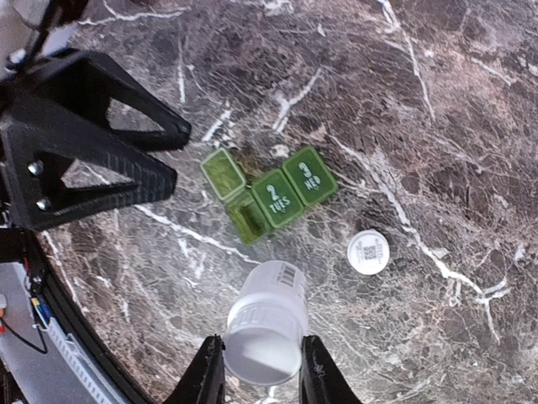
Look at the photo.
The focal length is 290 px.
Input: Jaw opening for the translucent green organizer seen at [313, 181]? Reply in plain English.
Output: Probably around 0.028 meters.
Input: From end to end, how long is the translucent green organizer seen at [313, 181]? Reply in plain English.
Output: Estimated 0.040 meters.
